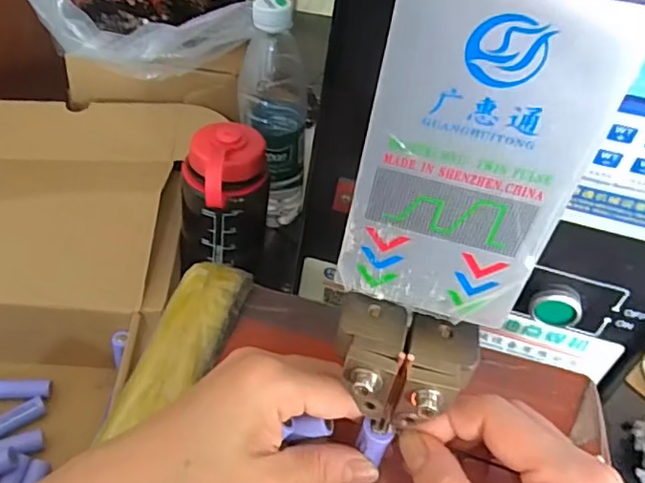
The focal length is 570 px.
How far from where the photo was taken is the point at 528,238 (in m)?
0.200

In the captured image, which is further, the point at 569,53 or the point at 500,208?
the point at 500,208

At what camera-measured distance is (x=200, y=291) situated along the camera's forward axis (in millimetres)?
353

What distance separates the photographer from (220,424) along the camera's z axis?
235 mm

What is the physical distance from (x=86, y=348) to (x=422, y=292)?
0.312 metres

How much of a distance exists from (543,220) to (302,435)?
5.66 inches

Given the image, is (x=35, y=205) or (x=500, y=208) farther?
(x=35, y=205)

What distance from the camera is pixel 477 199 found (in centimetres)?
19.6

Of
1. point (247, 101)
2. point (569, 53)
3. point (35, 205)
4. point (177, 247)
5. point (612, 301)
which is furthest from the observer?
point (35, 205)

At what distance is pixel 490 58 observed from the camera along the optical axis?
0.163m

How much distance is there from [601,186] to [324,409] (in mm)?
192

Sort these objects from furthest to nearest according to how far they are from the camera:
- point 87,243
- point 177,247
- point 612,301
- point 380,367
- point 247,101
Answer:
point 87,243, point 247,101, point 177,247, point 612,301, point 380,367

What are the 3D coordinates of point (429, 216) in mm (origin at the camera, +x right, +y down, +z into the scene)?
(37, -9, 204)

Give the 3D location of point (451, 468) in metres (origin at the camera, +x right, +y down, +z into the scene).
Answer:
(0.050, 0.090, 0.240)

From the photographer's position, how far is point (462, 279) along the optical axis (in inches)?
8.65

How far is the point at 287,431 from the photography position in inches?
10.32

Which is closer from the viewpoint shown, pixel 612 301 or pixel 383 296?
pixel 383 296

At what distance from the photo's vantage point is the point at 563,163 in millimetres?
180

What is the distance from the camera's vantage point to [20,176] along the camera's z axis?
57.0 centimetres

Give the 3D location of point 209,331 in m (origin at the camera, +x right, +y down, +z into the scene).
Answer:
(-0.067, 0.053, 0.334)

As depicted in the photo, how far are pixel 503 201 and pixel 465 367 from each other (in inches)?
2.92

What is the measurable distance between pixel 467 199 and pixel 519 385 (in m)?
0.206

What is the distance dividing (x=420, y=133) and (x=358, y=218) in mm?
42
